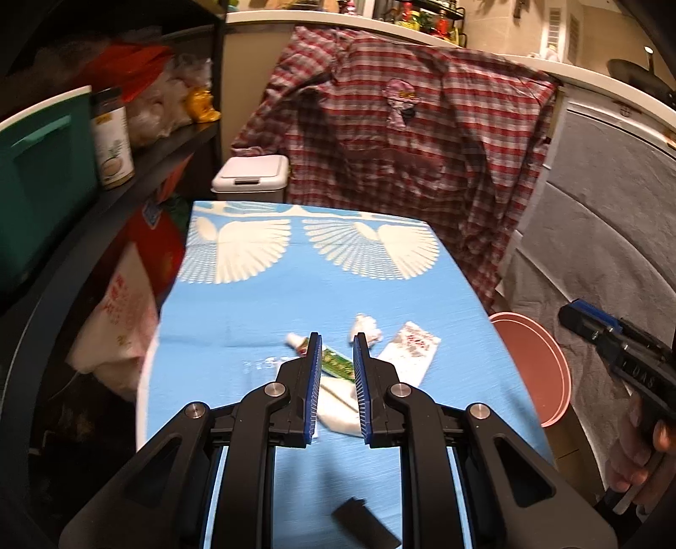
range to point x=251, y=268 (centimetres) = 38
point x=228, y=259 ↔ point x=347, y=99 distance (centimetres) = 55
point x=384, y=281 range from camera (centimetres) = 40
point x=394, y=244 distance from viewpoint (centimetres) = 48
